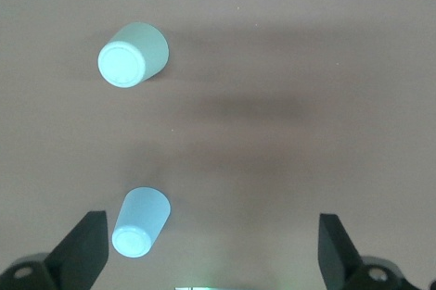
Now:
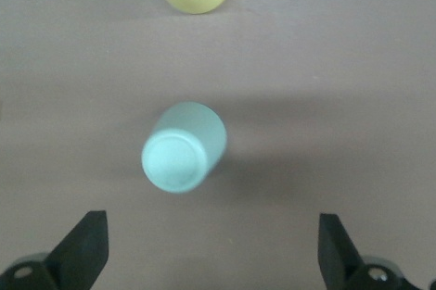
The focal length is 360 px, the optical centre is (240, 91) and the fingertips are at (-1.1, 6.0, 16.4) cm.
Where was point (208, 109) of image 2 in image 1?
[154, 29]
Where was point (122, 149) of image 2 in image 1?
[88, 57]
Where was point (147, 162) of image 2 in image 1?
[102, 65]
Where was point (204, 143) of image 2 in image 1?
[144, 53]
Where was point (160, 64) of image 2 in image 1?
out of view
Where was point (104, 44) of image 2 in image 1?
out of view
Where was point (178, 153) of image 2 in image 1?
[124, 60]
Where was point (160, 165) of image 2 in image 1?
[111, 68]
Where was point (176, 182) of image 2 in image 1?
[123, 80]
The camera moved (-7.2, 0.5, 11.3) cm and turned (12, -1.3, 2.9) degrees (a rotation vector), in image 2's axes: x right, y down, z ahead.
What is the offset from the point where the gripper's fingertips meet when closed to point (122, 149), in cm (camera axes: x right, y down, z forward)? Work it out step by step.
Match in image 1: (88, 57)
Lens distortion: small
Without the rotation = (88, 57) rotated by (-12, 1.3, -2.9) degrees = (97, 140)
Shift in x = 97 - 122 = -25 px
Pixels from centre = 97 - 240 = -143 px
Depth = (focal length * move right - pixels from centre * move ahead) / shift = (360 * (-7.2) - (-143) * 11.3) / (-25) = (-2592 - (-1615.9)) / (-25) = -976.1 / (-25) = 39.0 cm
Right of the camera = (x - centre x) * depth / focal length = (122 - 240) * 39.0 / 360 = -12.8 cm
Down from the camera = (y - centre y) * depth / focal length = (149 - 91) * 39.0 / 360 = 6.3 cm
From the fingertips = (right, down, depth) - fingertips = (-12.8, 6.3, 39.0) - (-1.1, 6.0, 16.4) = (-11.7, 0.3, 22.6) cm
Between the fingers? no
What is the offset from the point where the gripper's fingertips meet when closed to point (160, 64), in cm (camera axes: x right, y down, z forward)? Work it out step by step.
Match in image 1: out of view, so can't triangulate
Depth: about 37.3 cm
Right of the camera = (x - centre x) * depth / focal length = (160 - 240) * 37.3 / 360 = -8.3 cm
Down from the camera = (y - centre y) * depth / focal length = (64 - 91) * 37.3 / 360 = -2.8 cm
From the fingertips = (right, down, depth) - fingertips = (-8.3, -2.8, 37.3) - (-1.1, 6.0, 16.4) = (-7.2, -8.8, 20.9) cm
Between the fingers? no
